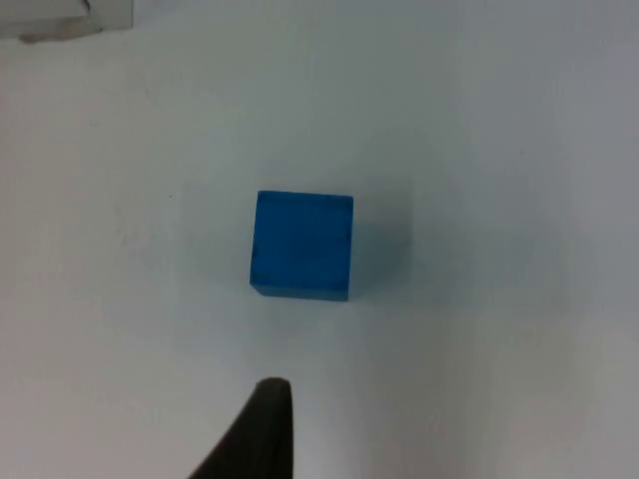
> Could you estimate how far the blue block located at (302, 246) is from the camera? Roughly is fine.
0.31 metres
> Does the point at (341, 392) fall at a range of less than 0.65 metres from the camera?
yep
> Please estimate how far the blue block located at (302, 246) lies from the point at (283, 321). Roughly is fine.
0.06 metres
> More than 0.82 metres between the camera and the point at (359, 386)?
nope
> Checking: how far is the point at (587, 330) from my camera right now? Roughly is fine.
0.34 metres
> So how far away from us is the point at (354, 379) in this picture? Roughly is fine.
0.34 metres
